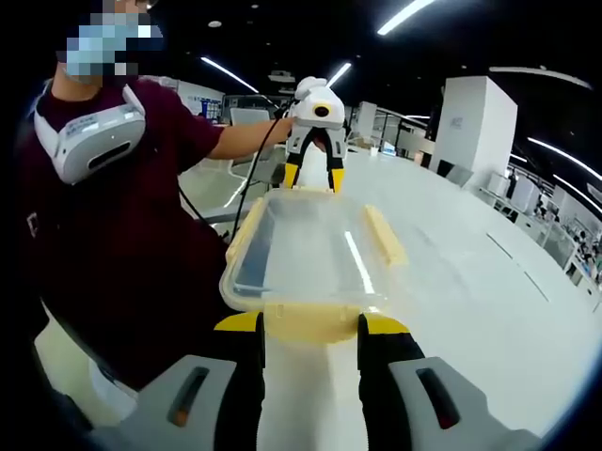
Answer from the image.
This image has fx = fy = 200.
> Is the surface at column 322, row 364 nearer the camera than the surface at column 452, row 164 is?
Yes.
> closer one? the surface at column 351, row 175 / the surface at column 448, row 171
The surface at column 351, row 175.
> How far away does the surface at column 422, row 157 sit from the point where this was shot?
3.51 meters.
